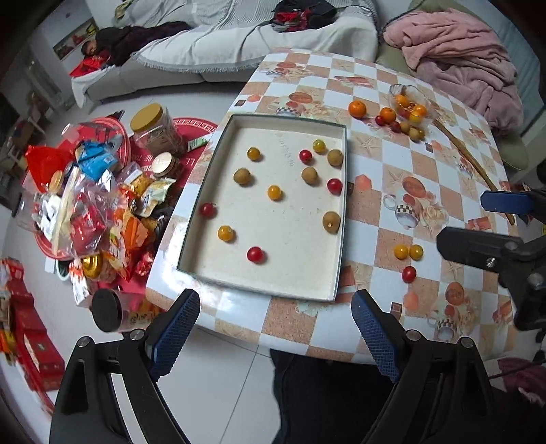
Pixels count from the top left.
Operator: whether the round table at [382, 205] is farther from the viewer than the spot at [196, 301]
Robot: yes
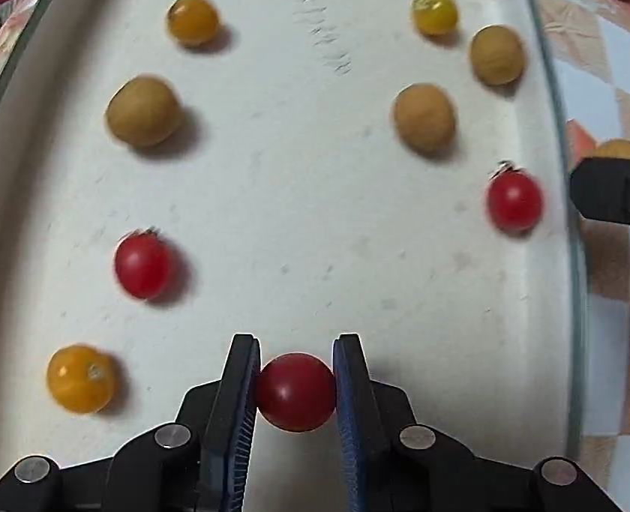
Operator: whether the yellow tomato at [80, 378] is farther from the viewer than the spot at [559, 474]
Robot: yes
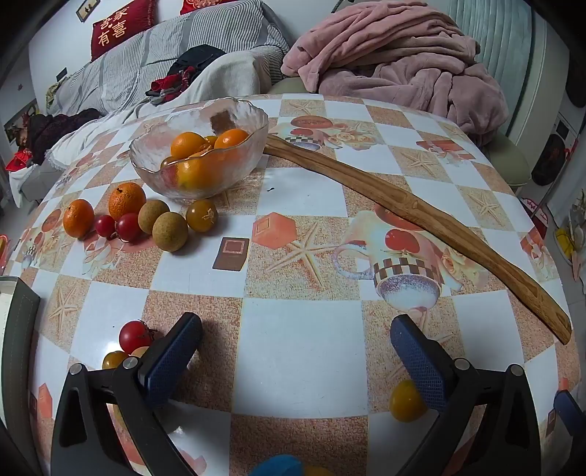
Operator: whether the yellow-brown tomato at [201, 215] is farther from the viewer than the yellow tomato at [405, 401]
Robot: yes
